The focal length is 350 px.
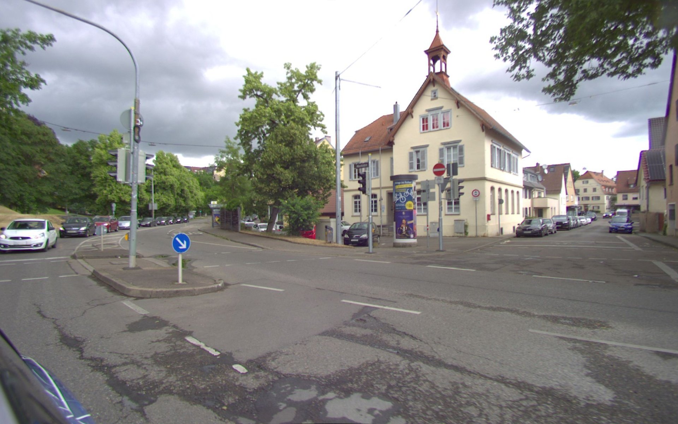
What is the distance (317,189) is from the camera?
21.7 m

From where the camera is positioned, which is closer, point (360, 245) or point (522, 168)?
point (360, 245)

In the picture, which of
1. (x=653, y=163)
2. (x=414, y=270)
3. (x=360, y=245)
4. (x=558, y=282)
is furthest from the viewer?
(x=653, y=163)

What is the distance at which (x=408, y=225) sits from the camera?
20.4 meters

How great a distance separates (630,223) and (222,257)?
35.7 metres

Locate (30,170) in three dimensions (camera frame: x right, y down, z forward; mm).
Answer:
(-55279, -7223, 64150)

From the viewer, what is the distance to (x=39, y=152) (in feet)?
213

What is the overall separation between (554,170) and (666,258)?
188ft

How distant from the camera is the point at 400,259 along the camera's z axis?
1329cm

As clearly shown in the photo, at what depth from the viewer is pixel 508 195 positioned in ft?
106

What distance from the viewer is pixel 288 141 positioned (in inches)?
883

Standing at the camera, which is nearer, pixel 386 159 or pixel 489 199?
pixel 489 199

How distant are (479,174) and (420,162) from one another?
499cm

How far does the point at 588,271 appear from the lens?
1000 cm

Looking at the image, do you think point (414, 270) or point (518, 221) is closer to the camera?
point (414, 270)

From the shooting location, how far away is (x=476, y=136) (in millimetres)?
27103

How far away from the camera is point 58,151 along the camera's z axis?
6757 centimetres

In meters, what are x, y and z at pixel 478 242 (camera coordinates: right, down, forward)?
(9.26, 1.96, 22.59)

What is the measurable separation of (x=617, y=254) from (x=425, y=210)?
55.2ft

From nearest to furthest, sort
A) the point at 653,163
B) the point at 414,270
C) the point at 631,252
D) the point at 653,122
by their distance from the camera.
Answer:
the point at 414,270 < the point at 631,252 < the point at 653,163 < the point at 653,122

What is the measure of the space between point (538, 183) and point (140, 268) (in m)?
56.8

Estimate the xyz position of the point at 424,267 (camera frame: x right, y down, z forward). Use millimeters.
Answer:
(2813, 1706, 10899)

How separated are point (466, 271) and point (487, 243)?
40.8ft
